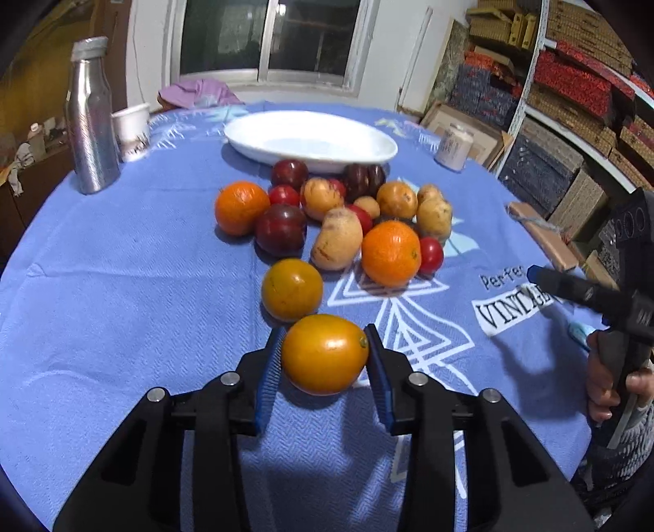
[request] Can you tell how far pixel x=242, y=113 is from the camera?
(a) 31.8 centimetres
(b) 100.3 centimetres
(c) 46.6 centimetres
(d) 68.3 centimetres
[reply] c
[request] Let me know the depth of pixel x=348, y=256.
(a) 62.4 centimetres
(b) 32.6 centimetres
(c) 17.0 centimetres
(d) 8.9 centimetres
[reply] c
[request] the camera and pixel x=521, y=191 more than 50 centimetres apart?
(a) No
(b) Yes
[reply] b
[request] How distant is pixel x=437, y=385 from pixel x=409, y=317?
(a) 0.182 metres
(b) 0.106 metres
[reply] b
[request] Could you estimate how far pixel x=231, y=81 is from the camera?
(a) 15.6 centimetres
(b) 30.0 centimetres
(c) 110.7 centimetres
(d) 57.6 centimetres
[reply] c
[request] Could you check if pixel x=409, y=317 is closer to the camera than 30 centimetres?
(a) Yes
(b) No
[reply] a
